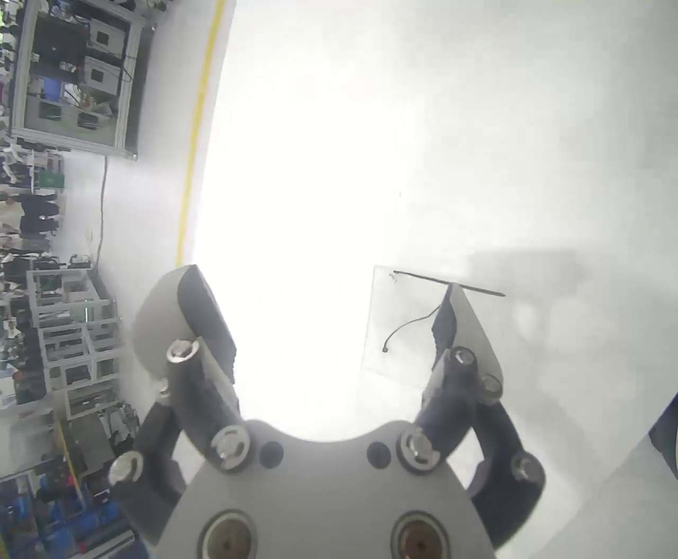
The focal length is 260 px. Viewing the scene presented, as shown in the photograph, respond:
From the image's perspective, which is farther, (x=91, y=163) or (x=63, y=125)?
(x=91, y=163)

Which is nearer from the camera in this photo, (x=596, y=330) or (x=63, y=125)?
(x=596, y=330)

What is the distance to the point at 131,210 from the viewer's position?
2623mm

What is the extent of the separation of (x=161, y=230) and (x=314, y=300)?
2413 millimetres

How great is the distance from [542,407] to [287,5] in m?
0.515

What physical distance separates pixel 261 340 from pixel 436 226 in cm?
28.7

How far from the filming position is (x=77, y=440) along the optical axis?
280.3 cm

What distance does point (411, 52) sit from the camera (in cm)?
22.0

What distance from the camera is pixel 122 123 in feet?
7.326

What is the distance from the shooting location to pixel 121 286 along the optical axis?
9.874 feet

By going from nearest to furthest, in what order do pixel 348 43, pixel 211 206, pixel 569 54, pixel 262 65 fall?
pixel 569 54, pixel 348 43, pixel 262 65, pixel 211 206

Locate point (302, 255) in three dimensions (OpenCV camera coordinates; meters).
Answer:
(-0.033, -0.029, 0.317)

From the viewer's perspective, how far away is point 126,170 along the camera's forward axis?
2640 mm

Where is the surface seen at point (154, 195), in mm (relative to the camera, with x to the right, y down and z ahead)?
(-1594, -762, 2241)

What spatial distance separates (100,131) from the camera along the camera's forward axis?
85.35 inches

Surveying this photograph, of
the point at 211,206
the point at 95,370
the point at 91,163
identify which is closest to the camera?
the point at 211,206

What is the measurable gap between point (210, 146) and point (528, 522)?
0.612 metres

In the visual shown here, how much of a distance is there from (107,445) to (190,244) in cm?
303.0

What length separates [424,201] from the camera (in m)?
0.225

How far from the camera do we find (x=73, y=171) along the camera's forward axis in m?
4.439

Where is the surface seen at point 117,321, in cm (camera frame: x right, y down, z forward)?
(-265.9, 52.5, 306.4)

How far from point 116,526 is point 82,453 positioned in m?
1.357

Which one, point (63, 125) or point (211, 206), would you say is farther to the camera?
point (63, 125)
